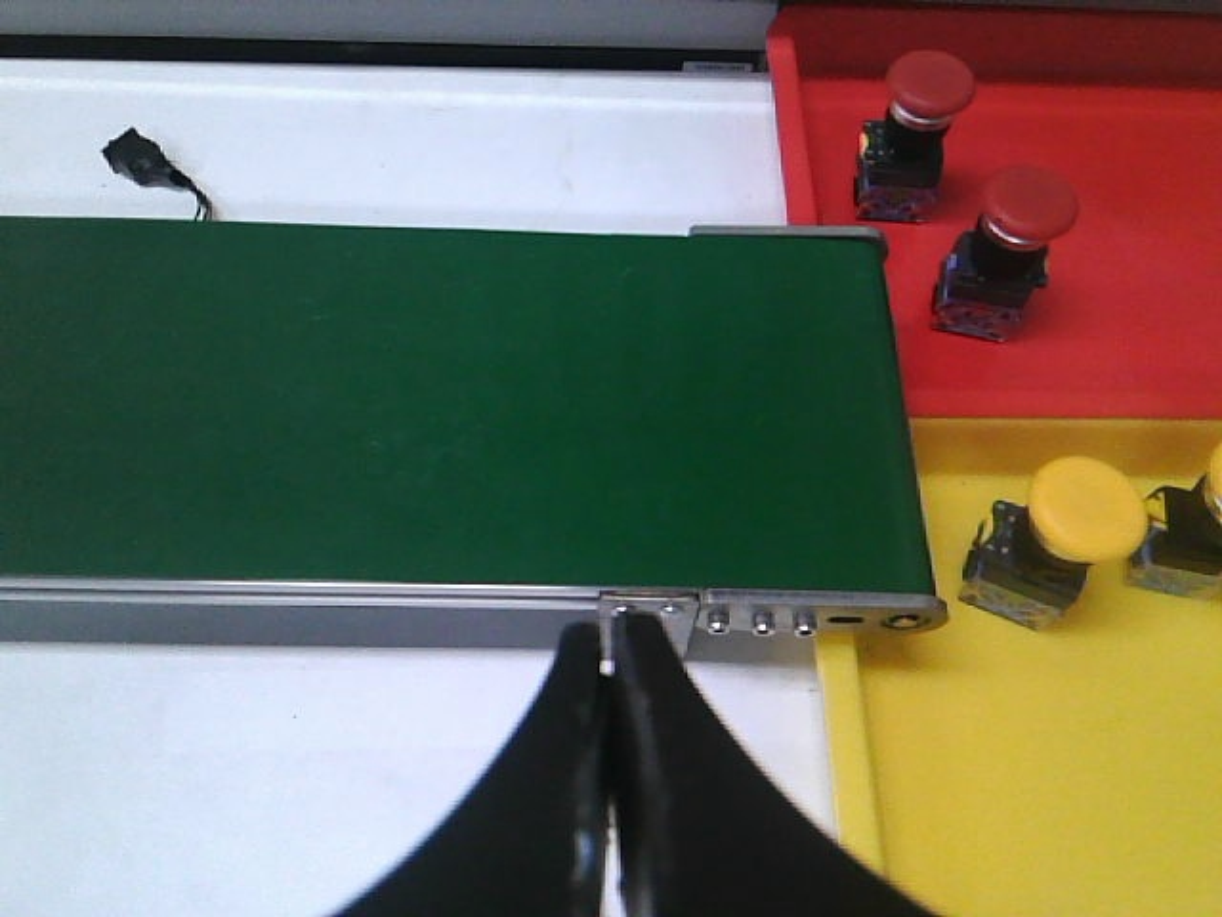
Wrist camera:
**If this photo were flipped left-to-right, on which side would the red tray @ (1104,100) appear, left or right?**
left

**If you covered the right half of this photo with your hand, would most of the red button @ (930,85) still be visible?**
no

